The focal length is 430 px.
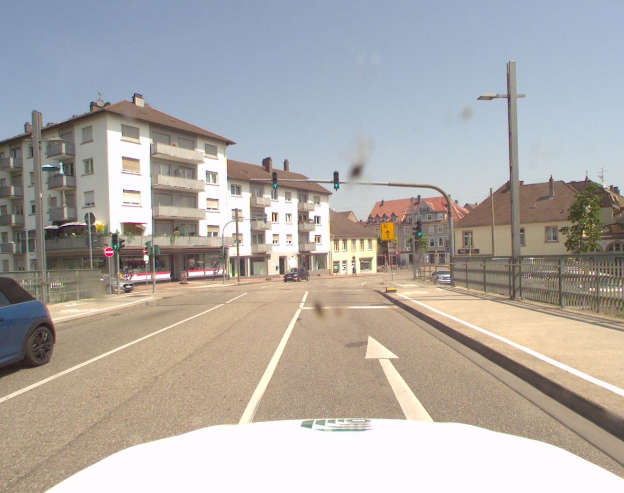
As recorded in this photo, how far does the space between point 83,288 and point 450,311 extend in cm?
1557

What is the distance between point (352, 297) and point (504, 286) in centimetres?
595

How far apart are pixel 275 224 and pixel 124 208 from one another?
2127 cm

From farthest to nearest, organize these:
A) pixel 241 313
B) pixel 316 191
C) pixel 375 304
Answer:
pixel 316 191, pixel 375 304, pixel 241 313

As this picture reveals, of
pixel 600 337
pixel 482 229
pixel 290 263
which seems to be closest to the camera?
pixel 600 337

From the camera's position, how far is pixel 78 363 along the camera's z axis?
276 inches

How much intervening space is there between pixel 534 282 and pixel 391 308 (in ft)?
13.6

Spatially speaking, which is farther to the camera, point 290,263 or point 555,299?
point 290,263

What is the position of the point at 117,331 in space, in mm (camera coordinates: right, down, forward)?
(-4545, 1974, 10371)

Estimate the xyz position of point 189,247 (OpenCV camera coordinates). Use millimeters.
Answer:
(-11749, 128, 42434)

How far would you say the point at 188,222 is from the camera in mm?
44064

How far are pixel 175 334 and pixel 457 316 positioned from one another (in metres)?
6.26

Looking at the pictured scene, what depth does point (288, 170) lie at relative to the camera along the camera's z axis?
67.5m

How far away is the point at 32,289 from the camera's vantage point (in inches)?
283

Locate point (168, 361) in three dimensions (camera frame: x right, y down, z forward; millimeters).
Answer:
(-2204, 1754, 6771)

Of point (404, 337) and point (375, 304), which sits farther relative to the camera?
point (375, 304)

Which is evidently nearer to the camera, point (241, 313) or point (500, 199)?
point (241, 313)

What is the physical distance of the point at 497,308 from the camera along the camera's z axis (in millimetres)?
10916

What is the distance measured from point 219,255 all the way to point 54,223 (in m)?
15.4

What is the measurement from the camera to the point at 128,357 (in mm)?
7156

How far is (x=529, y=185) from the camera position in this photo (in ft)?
181

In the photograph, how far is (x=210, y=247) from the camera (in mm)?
44563

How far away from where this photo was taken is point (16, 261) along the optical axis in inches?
1839
